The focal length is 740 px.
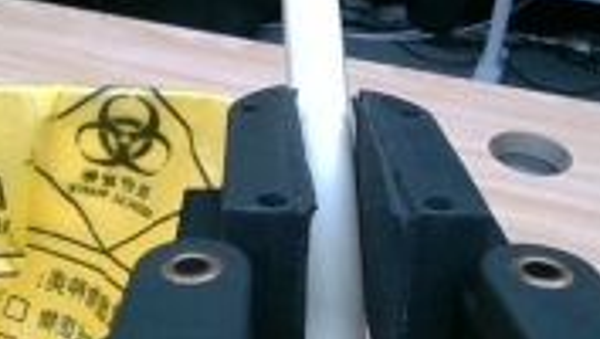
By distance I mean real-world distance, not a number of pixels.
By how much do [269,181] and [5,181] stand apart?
0.557 feet

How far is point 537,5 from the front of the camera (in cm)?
204.9

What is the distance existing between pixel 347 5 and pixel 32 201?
2.08 metres

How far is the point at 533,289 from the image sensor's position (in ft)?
0.22

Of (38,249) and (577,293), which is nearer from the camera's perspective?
(577,293)

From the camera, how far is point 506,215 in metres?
0.41

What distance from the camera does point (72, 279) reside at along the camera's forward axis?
23.5 cm

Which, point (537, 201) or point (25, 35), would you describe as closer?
point (537, 201)

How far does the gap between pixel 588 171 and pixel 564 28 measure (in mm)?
1765

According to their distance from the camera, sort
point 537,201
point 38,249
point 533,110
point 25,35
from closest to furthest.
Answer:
point 38,249, point 537,201, point 533,110, point 25,35

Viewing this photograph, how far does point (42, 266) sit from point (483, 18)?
1927mm

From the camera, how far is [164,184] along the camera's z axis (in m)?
0.22

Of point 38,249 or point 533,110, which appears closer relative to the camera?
point 38,249

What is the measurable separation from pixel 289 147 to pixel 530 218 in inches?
14.01

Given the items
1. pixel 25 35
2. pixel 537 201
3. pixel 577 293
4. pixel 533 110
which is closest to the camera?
pixel 577 293

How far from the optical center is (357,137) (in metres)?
0.10

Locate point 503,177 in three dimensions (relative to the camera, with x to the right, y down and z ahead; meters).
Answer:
(0.120, 0.004, 0.446)

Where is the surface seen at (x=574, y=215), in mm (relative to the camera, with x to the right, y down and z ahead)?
(151, 24, 419)

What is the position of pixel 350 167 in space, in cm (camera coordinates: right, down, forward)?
(0.6, 0.0, 9.5)

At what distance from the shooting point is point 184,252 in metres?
0.07

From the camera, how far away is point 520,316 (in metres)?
0.06

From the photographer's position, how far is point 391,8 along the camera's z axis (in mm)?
2197
